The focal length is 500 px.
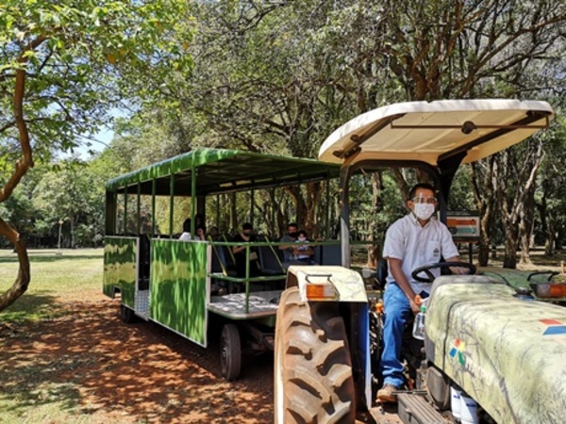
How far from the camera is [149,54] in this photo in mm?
7812

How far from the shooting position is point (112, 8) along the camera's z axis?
588cm

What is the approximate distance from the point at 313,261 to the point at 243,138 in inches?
341

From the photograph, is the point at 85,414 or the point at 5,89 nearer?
the point at 85,414

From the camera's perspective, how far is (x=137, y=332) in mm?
8852

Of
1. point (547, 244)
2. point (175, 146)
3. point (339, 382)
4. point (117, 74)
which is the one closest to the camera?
point (339, 382)

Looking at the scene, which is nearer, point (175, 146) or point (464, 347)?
point (464, 347)

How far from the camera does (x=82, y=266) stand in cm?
2405

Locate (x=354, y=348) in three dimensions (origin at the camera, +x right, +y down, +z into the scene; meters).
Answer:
(0.50, 0.96, 3.54)

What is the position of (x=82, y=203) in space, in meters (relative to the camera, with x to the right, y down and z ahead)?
(-22.02, -0.98, 55.09)

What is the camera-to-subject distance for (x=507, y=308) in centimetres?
238

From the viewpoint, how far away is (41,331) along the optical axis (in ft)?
29.1

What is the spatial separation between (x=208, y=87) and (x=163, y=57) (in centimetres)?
349

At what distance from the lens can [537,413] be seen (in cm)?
173

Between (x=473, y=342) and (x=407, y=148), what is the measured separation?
7.16 ft

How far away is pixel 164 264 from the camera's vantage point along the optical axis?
7.69 m

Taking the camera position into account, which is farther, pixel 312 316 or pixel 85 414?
pixel 85 414

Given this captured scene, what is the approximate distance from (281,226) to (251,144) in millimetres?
4369

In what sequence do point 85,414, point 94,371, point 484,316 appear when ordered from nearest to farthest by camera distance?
point 484,316, point 85,414, point 94,371

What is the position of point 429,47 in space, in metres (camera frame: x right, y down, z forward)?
(2.69, -3.02, 9.19)

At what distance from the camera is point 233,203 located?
12688 millimetres

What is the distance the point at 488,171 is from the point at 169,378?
670 inches

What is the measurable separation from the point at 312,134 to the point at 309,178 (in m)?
5.55
